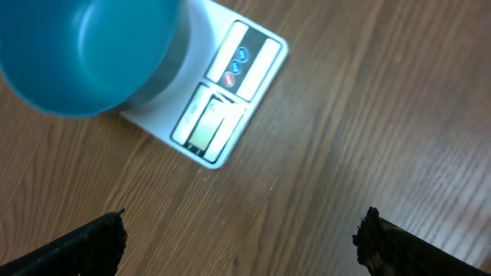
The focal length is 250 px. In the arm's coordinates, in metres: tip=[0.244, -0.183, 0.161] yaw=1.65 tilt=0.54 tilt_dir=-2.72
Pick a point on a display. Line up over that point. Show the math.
Display: pixel (208, 126)
Spot straight below the gripper: (277, 179)
Offset right in the picture ≈ -0.069 m
Offset up in the picture ≈ 0.054 m
Picture right, in the arm's axes = (cos(yaw), sin(yaw)) = (cos(1.65), sin(1.65)) = (-0.079, 0.997)
Picture up, in the arm's axes = (-sin(yaw), cos(yaw)) = (-0.997, -0.079)
Move = offset right × picture right + offset up × picture up = -0.069 × (-0.079, 0.997) + 0.054 × (-0.997, -0.079) = (-0.048, -0.073) m
Goal = tip + move = (0.244, -0.183) + (-0.048, -0.073) = (0.196, -0.256) m
Length of the move = √((-0.048)² + (-0.073)²) = 0.087 m
Lined up already (within 0.02 m)? 0.087 ≥ 0.02, so no
